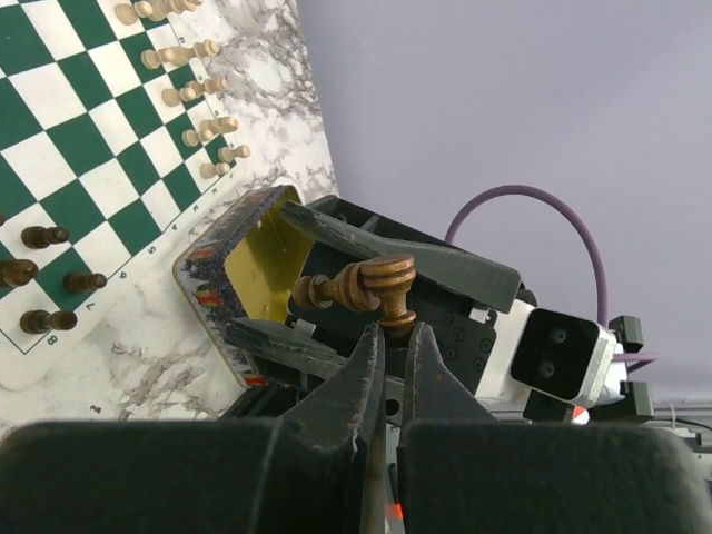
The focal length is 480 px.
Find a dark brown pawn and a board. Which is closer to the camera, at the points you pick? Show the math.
Dark brown pawn: pixel (37, 236), depth ≈ 32.0 cm
Board: pixel (80, 164), depth ≈ 36.2 cm
Comparison: 32.0 < 36.2
Answer: dark brown pawn
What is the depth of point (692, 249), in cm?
75.9
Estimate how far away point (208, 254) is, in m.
0.443
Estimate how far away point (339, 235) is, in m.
0.170
